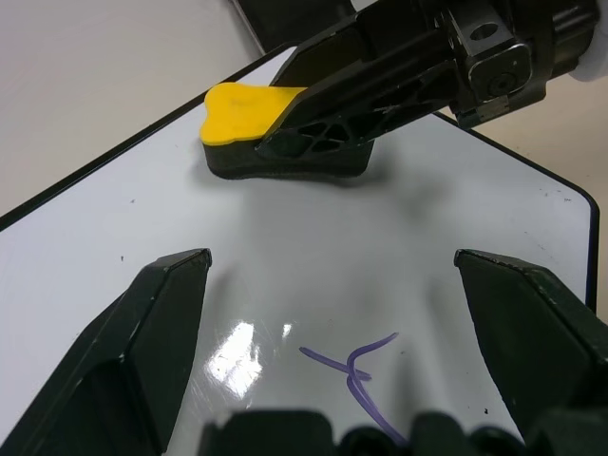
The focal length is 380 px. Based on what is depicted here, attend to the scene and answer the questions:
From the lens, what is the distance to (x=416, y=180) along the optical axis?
0.575 ft

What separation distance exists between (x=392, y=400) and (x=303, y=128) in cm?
9.2

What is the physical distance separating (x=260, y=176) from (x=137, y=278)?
92 millimetres

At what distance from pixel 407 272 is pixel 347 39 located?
9.0 centimetres

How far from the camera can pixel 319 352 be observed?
0.389 feet

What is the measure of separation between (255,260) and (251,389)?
0.147ft

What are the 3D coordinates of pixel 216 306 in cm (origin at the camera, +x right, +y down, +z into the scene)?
(-2.9, 2.5, 12.2)

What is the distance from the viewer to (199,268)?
9.5 cm

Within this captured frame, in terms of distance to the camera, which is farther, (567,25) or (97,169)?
(97,169)

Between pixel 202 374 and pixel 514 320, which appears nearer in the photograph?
pixel 514 320

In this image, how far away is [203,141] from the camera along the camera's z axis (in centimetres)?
13.9

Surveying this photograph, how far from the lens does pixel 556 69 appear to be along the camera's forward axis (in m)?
0.12

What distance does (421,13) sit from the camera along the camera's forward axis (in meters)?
0.12

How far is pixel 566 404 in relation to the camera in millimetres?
64

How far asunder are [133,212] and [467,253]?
115 mm

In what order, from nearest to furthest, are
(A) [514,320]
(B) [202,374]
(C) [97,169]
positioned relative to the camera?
(A) [514,320], (B) [202,374], (C) [97,169]

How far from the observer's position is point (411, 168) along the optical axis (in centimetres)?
17.9

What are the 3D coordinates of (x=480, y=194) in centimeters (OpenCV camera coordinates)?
(8.3, -1.7, 17.6)

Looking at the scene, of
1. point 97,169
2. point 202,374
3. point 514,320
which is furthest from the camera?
point 97,169

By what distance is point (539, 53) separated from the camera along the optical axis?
0.11 meters

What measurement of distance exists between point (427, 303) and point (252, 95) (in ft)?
0.34

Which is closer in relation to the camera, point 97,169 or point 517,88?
point 517,88

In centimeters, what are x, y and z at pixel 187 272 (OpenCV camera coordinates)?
(-2.7, 1.0, 8.7)
